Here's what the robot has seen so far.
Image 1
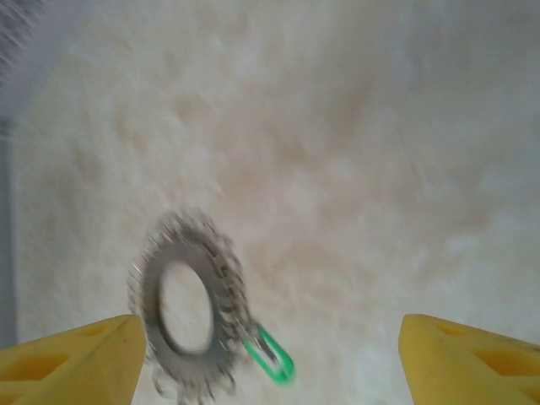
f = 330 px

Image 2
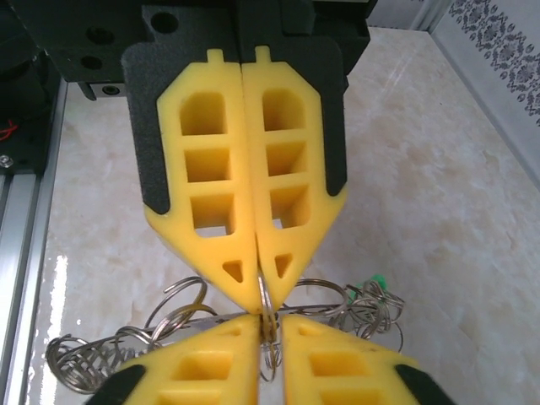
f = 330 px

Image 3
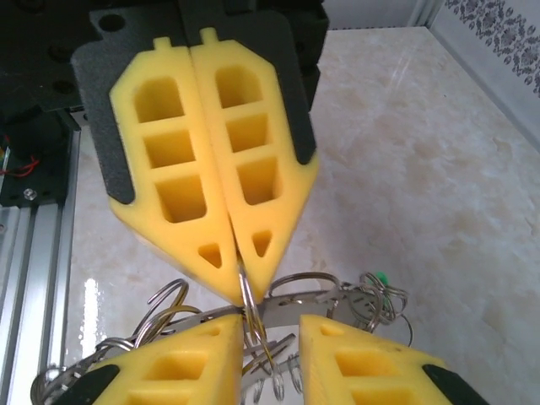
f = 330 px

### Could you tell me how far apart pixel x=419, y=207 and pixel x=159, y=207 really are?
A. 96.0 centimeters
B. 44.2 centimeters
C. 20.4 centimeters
B

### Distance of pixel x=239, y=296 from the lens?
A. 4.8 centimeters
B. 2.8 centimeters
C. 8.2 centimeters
C

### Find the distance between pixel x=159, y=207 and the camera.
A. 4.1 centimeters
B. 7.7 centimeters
B

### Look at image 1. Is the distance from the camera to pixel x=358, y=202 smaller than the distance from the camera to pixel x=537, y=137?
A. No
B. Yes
A

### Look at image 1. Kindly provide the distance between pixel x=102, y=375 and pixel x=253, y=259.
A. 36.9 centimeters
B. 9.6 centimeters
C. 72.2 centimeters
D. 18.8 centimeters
D

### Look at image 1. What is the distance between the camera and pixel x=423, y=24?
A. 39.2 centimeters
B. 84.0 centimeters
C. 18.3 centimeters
C

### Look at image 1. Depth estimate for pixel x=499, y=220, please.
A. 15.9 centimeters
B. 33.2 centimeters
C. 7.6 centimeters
A

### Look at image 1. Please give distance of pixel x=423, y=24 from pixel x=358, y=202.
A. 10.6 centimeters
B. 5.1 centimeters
A

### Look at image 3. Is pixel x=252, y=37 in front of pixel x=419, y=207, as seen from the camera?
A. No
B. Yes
B

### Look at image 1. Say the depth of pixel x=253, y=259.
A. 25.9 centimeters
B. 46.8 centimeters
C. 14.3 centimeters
A

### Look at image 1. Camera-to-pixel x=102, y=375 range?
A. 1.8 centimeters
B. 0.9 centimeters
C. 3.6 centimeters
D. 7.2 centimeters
D

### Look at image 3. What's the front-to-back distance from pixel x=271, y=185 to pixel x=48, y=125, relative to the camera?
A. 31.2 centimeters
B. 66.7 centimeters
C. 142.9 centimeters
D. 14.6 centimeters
A

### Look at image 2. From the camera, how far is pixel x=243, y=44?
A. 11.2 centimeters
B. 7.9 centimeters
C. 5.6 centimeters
B

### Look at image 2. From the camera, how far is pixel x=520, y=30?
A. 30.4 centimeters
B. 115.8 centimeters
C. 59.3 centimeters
C

